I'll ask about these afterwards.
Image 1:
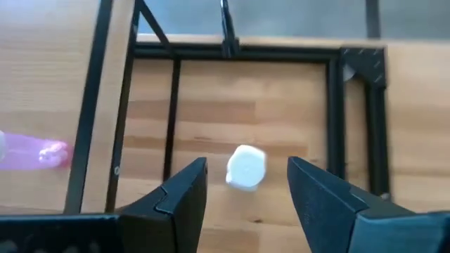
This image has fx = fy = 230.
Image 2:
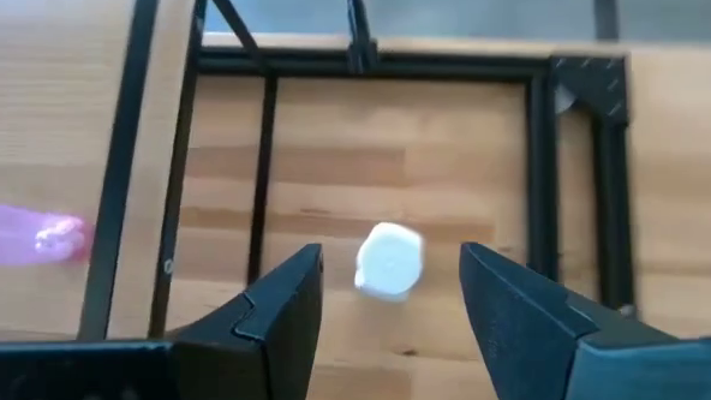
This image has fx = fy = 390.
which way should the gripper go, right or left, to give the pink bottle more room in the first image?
right

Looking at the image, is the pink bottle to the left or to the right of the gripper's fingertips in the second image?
left

